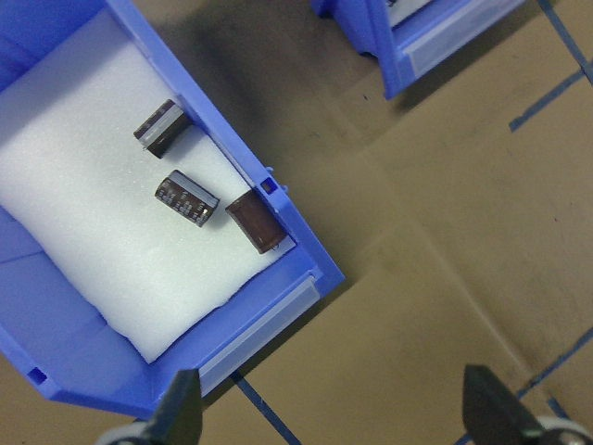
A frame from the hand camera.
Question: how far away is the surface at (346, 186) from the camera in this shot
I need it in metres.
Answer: I'd say 0.423 m.

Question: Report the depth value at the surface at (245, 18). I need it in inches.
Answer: 15.8 in from the camera.

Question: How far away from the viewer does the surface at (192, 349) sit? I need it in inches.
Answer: That's 14.6 in.

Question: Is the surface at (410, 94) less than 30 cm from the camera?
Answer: no

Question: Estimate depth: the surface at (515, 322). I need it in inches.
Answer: Approximately 17.7 in.

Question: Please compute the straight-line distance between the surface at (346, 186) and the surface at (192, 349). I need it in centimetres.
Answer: It comes to 20.8 cm.

